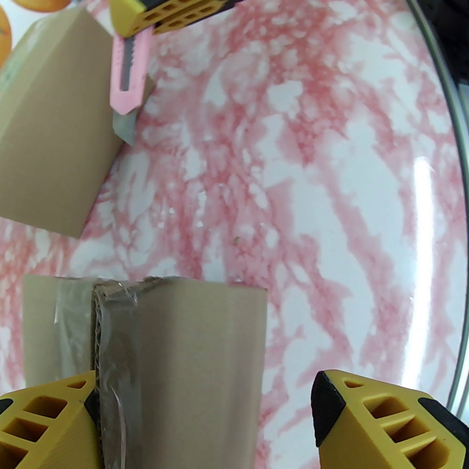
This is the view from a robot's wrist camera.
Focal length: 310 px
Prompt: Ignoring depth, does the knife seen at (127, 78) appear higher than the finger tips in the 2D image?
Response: yes

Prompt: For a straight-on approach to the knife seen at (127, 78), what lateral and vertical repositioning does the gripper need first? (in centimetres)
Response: 4.4 centimetres left, 9.4 centimetres up

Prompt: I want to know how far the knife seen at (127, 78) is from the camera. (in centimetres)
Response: roughly 17.2 centimetres

